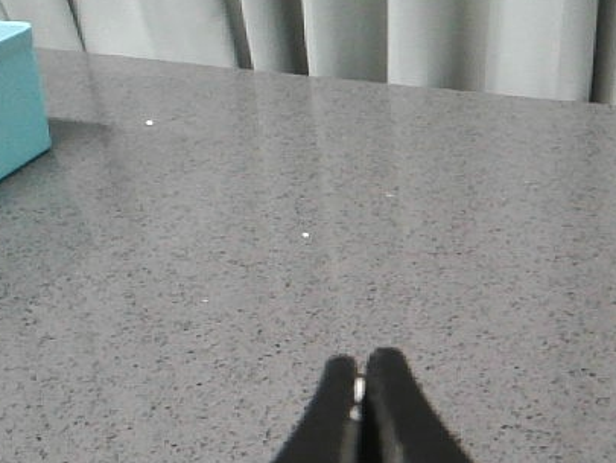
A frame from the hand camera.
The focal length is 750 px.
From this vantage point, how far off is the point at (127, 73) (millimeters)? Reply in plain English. I'd estimate 766 millimetres.
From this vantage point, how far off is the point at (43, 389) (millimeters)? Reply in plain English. I'd estimate 393 millimetres.
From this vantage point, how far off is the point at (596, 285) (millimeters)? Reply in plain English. I'd estimate 417 millimetres.
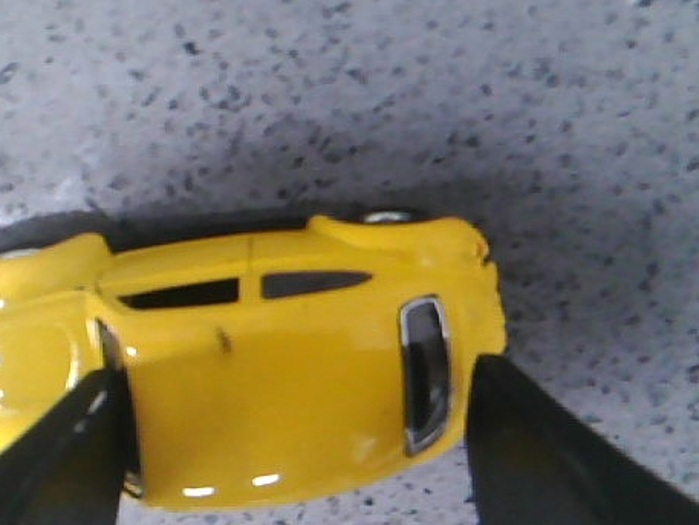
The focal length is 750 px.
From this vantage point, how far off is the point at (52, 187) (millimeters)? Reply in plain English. I'd estimate 140 millimetres.
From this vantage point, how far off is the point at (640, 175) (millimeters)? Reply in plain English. I'd estimate 156 millimetres.
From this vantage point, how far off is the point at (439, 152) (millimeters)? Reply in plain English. I'd estimate 149 millimetres.
